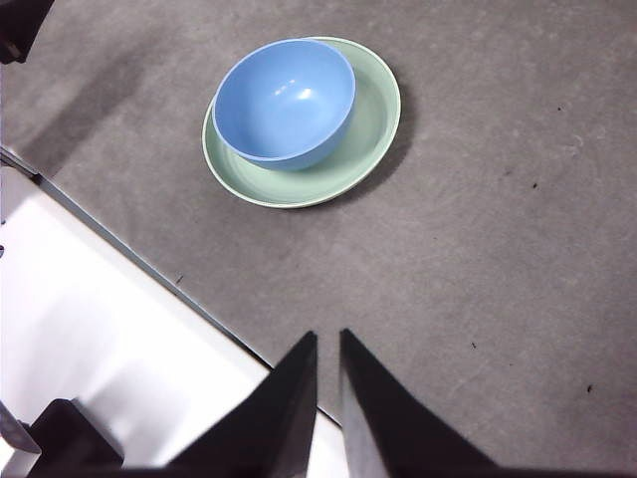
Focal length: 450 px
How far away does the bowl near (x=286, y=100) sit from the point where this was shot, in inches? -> Roughly 18.2 in.
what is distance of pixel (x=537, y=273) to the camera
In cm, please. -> About 35.7 cm from the camera.
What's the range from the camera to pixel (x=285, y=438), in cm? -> Roughly 7.6 cm.
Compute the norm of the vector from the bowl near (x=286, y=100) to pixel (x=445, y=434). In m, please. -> That's roughly 0.430 m.
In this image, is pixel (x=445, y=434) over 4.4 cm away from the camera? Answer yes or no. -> yes
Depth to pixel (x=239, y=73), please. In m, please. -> 0.439 m from the camera.
